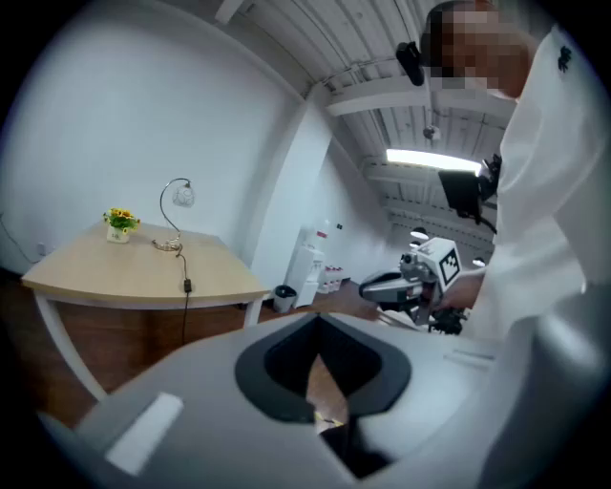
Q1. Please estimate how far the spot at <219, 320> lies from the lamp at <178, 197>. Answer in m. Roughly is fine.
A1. 1.14 meters

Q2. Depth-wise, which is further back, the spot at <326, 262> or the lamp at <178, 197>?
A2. the spot at <326, 262>

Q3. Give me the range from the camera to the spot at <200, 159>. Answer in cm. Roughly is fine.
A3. 96 centimeters

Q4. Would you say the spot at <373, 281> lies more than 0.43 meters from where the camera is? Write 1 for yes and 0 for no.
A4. 0

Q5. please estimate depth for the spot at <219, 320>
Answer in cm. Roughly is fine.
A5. 115 centimeters

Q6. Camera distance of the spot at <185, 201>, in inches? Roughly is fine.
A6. 25 inches

